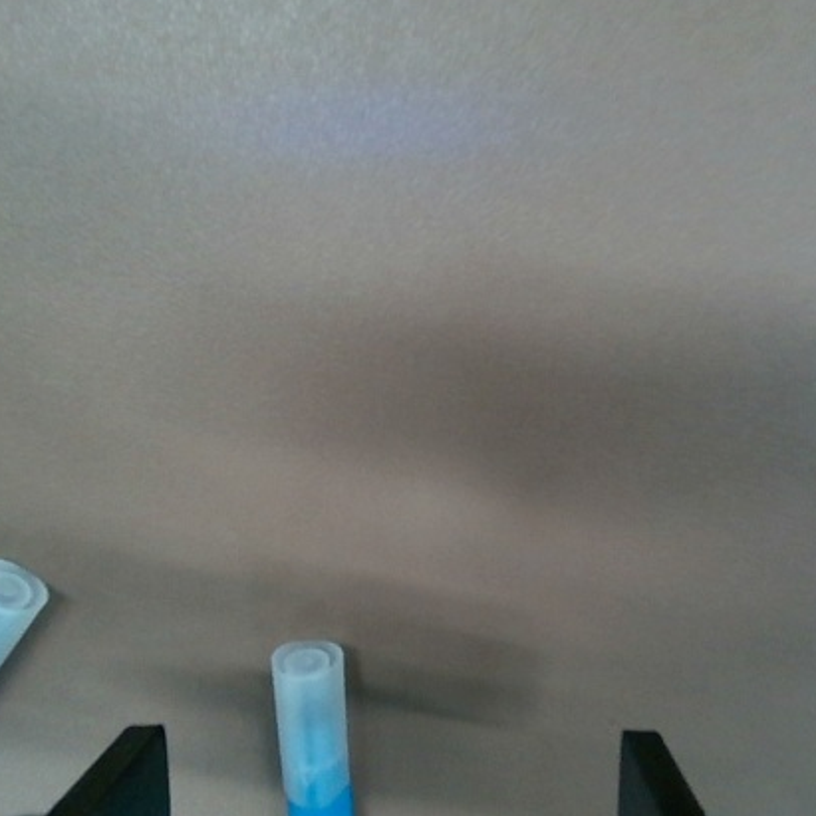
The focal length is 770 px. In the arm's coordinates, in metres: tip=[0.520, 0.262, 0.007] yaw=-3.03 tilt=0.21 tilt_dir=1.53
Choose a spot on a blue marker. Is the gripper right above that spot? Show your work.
Blue marker: at (320, 785)
Spot straight below the gripper: (407, 713)
Offset right in the image ≈ -0.020 m
Offset up in the image ≈ -0.013 m
Image right, in the arm's axes = (cos(yaw), sin(yaw)) = (cos(-3.03), sin(-3.03)) = (-0.994, -0.111)
Image up, in the arm's axes = (-sin(yaw), cos(yaw)) = (0.111, -0.994)
Move = offset right × image right + offset up × image up = -0.020 × (-0.994, -0.111) + (-0.013) × (0.111, -0.994) = (0.018, 0.015) m
Target = tip + move = (0.520, 0.262) + (0.018, 0.015) = (0.538, 0.277) m
Distance to move = √(0.018² + 0.015²) = 0.023 m
Lined up (within 0.02 m)? 0.023 ≥ 0.02, so no
